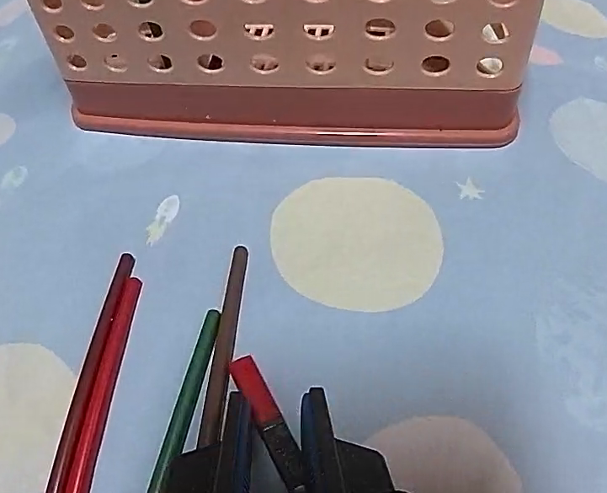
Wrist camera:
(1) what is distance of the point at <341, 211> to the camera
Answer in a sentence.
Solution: It's 16.9 cm away.
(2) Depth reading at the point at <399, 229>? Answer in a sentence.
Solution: Its depth is about 16.4 cm.
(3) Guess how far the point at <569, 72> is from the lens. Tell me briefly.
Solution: Roughly 20.9 cm from the viewpoint.
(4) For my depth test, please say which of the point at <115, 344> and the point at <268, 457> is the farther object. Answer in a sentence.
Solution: That would be the point at <115, 344>.
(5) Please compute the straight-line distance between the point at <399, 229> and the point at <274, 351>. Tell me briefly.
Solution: approx 5.6 cm
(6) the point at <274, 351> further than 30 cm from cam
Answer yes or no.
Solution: no
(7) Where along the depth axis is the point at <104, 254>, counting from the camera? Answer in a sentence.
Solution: The point at <104, 254> sits about 16.6 cm away.
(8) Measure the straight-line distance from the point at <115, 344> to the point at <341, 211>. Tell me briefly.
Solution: approx 8.2 cm
